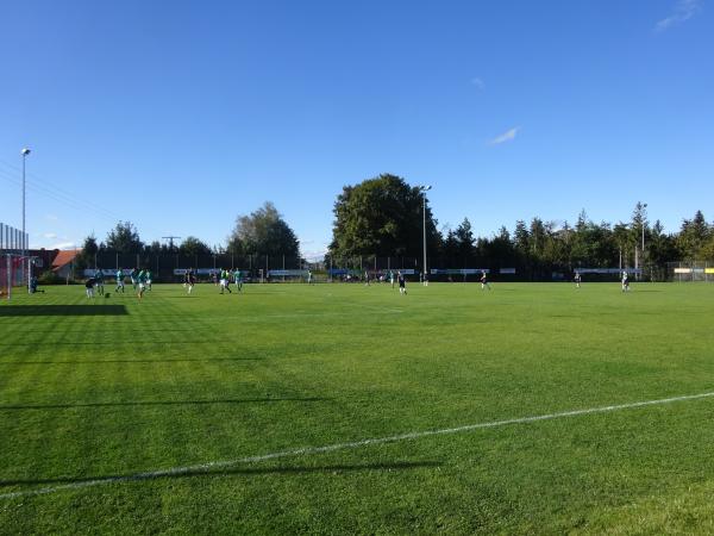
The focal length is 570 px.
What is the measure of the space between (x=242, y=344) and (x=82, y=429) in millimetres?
7363

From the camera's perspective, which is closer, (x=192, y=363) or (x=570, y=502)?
(x=570, y=502)

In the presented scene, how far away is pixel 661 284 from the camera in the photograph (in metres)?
76.4

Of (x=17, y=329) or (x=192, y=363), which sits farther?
(x=17, y=329)

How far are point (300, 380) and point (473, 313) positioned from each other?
15373 millimetres

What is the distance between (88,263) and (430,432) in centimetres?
8090

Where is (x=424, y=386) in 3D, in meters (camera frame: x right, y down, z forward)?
(1.04, 1.82, 8.80)

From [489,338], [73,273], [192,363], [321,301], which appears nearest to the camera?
[192,363]

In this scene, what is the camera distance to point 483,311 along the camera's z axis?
2491 cm

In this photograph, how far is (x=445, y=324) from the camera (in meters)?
19.0

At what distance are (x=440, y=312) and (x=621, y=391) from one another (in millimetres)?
15902

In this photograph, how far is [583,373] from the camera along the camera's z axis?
9.86 meters

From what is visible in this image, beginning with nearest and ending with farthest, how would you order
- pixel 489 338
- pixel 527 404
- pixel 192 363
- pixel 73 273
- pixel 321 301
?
pixel 527 404 → pixel 192 363 → pixel 489 338 → pixel 321 301 → pixel 73 273

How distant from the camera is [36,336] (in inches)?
596

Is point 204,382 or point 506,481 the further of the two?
point 204,382

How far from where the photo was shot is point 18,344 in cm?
1348

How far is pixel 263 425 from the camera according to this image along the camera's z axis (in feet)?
21.8

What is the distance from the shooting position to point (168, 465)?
17.5 ft

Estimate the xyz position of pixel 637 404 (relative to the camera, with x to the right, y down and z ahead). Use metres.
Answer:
(3.72, 1.81, 7.59)

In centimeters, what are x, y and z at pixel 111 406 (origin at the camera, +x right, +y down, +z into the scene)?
(-323, 183, 753)

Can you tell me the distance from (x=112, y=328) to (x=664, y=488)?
1633 cm

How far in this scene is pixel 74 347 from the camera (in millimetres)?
13219

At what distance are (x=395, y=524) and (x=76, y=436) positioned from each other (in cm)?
387
